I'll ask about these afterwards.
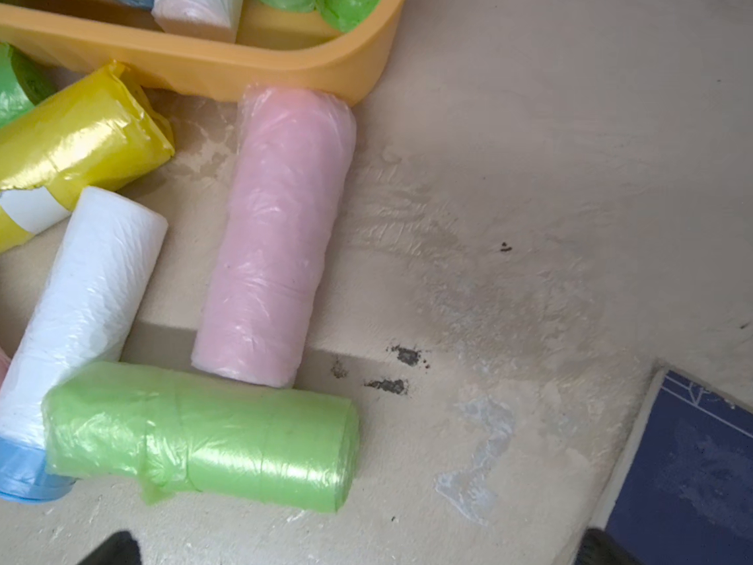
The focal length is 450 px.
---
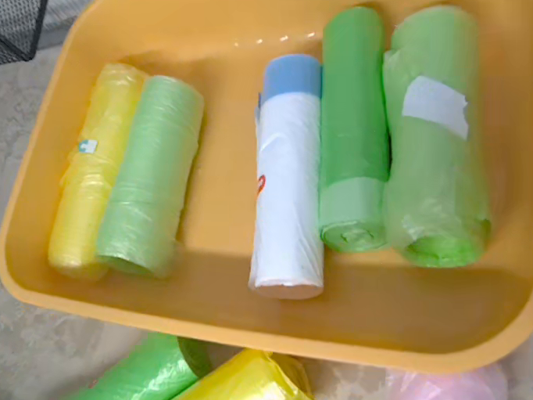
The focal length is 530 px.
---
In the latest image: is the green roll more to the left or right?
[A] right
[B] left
[A]
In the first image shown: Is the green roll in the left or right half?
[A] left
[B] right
[A]
